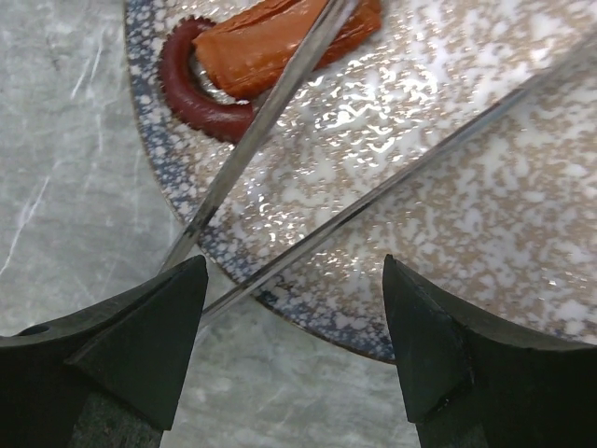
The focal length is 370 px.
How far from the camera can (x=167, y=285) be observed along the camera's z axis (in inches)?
4.36

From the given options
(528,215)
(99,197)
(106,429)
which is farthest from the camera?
(99,197)

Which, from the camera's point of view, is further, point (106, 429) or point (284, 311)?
point (284, 311)

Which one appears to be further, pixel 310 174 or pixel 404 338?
pixel 310 174

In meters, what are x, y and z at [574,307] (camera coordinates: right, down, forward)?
(0.102, 0.032, 0.138)

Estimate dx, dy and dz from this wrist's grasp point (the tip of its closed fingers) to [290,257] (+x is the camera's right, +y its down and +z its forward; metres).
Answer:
(-0.001, -0.002, 0.019)

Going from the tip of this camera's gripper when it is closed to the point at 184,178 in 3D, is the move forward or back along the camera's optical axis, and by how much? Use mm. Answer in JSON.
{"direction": "forward", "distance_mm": 21}

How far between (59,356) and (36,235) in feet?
0.67

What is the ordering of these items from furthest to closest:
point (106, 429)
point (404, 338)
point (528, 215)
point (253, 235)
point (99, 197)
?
point (99, 197) > point (253, 235) > point (528, 215) > point (404, 338) > point (106, 429)

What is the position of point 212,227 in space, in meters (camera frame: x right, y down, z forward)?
(-0.043, 0.002, 0.169)

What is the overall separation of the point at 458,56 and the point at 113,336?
148 mm

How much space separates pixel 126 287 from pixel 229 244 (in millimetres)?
87

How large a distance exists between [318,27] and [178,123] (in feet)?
0.25

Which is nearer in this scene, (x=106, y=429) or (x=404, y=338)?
(x=106, y=429)

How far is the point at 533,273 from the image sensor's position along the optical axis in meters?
0.14

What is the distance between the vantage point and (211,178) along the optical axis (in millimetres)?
171

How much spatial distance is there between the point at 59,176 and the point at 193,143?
0.335 ft

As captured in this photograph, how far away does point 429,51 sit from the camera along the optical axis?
14.3 cm

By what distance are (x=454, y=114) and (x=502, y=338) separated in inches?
4.00

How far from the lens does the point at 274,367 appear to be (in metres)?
0.19

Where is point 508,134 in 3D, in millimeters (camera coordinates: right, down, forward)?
(79, -34, 140)

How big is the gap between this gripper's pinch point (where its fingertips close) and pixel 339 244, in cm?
2.7

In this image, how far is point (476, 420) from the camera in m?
0.07

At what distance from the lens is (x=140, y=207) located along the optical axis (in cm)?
20.1

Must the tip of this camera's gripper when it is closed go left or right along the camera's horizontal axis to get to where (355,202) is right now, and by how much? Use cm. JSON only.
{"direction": "right", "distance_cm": 2.7}

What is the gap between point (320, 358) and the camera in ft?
0.61

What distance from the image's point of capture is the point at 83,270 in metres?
0.22
